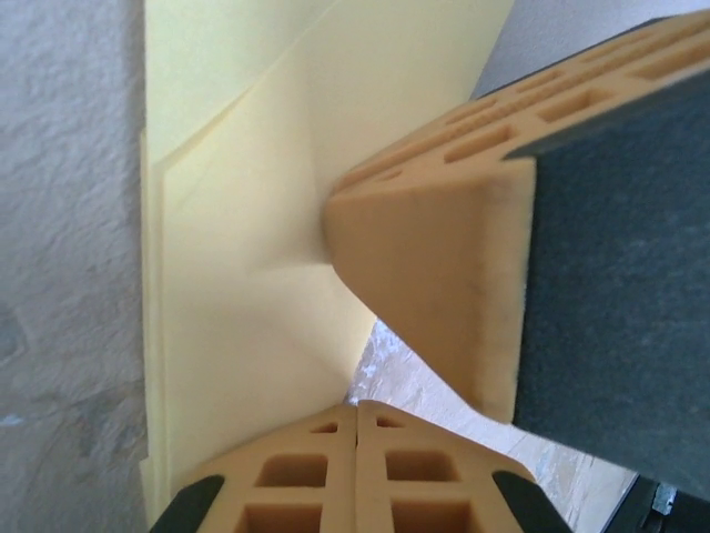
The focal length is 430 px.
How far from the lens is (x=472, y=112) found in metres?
0.080

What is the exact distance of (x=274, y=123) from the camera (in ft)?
0.219

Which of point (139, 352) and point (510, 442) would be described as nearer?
point (139, 352)

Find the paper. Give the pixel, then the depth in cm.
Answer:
(244, 255), 6.8 cm

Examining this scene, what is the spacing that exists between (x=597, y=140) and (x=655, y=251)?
0.044 ft

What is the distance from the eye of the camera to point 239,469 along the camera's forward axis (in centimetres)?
6.6

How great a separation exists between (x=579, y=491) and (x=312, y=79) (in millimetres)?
247

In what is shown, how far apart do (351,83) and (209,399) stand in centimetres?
5.8

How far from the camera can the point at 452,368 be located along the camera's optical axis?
0.058 meters

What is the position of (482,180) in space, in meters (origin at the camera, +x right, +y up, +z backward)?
(0.013, 0.009, -0.044)

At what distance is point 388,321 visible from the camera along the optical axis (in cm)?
6.8

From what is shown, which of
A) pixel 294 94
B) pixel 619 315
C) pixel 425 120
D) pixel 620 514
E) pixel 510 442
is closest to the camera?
pixel 619 315

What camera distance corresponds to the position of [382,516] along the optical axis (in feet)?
0.177

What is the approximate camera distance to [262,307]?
0.072 m

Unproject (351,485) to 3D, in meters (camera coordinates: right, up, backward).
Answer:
(0.000, -0.032, -0.061)

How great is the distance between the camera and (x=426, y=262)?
55 mm

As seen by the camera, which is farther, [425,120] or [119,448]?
[425,120]

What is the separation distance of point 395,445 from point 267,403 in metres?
0.024
